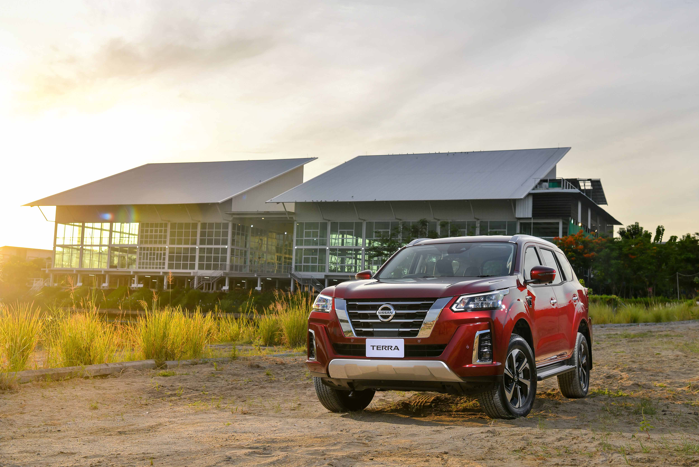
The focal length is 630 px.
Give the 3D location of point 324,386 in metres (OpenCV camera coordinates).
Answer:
(-0.26, 1.60, 6.57)

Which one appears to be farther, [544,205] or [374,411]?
[544,205]

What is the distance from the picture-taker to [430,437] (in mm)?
5191

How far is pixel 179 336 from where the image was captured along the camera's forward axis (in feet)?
34.9

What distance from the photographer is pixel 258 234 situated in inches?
2552

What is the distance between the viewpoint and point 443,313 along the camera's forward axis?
5.73 meters

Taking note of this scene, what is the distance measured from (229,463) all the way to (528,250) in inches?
177

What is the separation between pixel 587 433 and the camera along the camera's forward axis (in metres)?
5.43

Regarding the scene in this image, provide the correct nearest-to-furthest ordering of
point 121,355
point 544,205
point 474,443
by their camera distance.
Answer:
point 474,443, point 121,355, point 544,205

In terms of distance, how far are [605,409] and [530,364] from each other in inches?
57.3

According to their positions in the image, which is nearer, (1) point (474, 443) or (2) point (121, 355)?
(1) point (474, 443)

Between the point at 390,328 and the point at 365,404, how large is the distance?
162cm

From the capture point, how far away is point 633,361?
38.0 ft

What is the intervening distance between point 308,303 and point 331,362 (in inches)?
361

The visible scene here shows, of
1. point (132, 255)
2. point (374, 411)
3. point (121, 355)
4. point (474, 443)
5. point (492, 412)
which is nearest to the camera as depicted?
point (474, 443)

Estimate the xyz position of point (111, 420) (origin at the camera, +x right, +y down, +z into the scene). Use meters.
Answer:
(-2.37, 1.87, 6.25)

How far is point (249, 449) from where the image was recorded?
4.66 metres

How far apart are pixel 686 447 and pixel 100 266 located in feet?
218

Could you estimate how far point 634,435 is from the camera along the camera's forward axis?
528 cm

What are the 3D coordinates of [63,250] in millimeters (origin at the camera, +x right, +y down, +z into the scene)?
(-30508, 1814, 67000)

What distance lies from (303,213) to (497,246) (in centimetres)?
5029

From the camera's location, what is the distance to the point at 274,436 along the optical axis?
5.25 m
